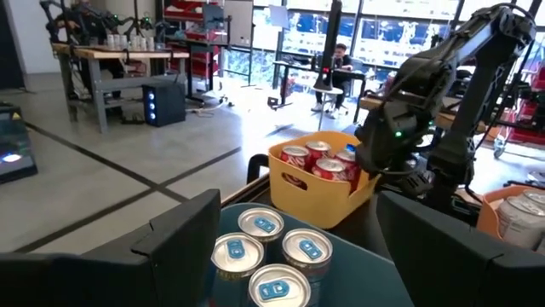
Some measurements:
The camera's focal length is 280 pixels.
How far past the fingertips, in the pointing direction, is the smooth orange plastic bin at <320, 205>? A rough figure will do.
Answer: About 344 mm.
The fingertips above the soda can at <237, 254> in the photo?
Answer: Yes.
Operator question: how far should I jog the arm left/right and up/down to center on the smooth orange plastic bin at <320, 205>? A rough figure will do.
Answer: 71 mm right and 198 mm down.
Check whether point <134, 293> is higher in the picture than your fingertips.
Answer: No.
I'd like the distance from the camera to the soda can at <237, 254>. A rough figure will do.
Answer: About 268 mm.
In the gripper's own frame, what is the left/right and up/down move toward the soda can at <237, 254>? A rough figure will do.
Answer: 48 mm left and 126 mm down.
